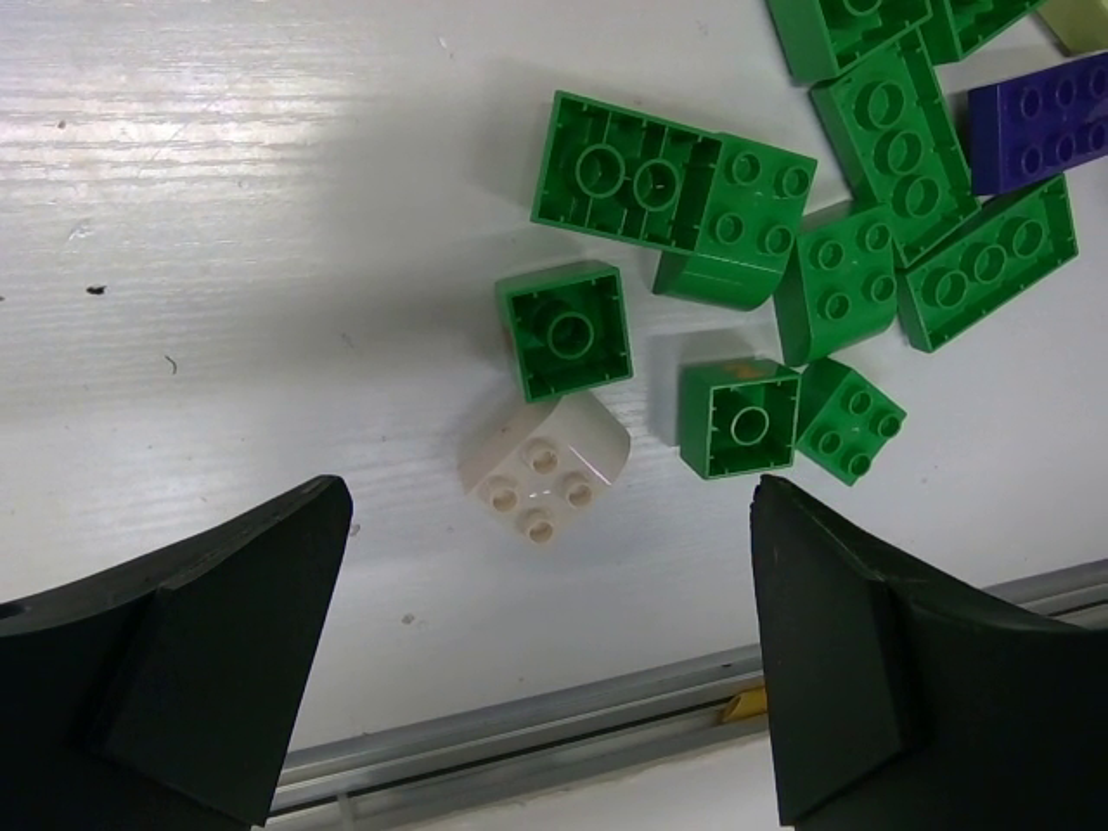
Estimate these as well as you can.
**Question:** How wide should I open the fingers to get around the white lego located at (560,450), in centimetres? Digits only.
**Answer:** 4.7

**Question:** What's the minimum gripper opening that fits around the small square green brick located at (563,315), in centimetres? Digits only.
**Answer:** 3.1

